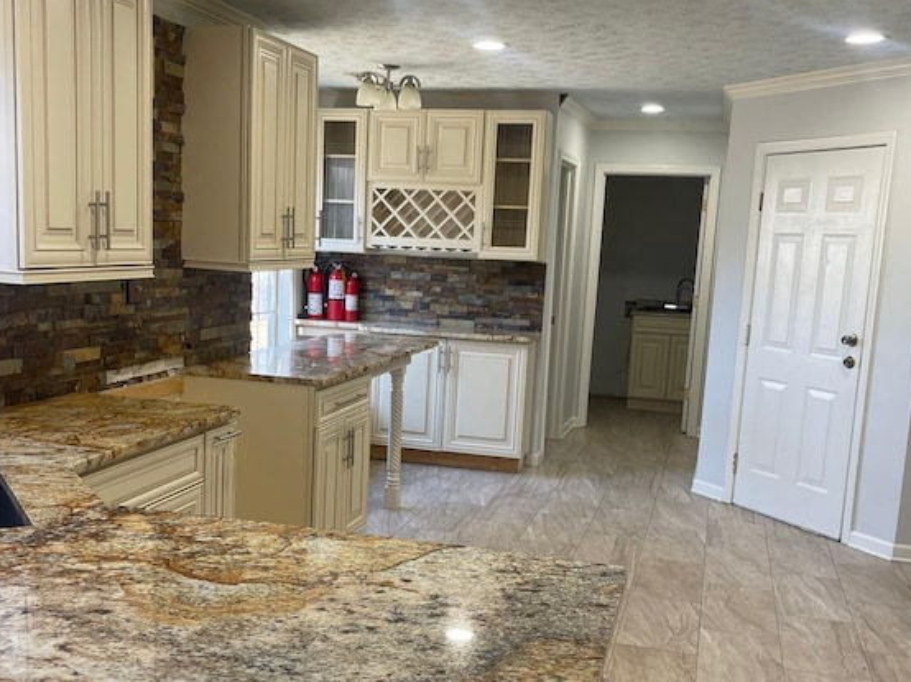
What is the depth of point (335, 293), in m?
6.977
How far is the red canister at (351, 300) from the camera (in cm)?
701.2
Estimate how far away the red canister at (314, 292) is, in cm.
708.6
